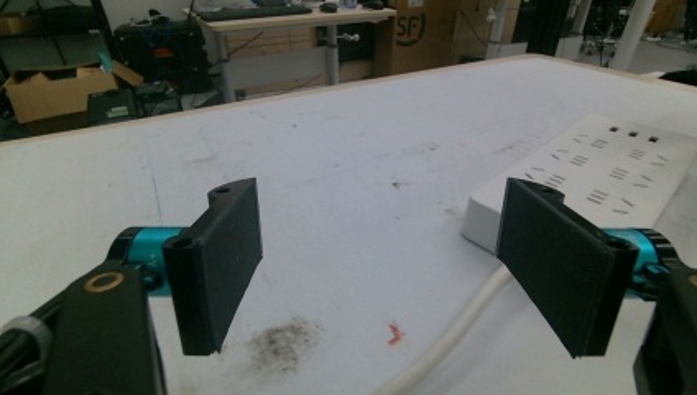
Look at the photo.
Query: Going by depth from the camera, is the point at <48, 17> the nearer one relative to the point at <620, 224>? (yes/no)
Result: no
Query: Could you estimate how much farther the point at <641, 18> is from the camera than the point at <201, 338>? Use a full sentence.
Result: How much farther the point at <641, 18> is than the point at <201, 338> from the camera: 1.75 m.
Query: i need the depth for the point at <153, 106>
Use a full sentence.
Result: The point at <153, 106> lies at roughly 1.49 m from the camera.
